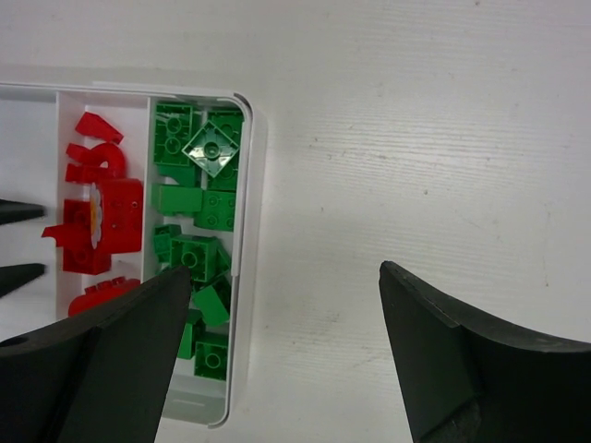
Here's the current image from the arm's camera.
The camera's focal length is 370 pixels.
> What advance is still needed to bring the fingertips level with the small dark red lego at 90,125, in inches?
7.1 inches in the pointing direction.
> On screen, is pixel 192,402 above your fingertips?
No.
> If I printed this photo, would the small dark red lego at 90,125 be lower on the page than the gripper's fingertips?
No.
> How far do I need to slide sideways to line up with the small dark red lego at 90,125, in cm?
Estimate: 16.8 centimeters to the left.
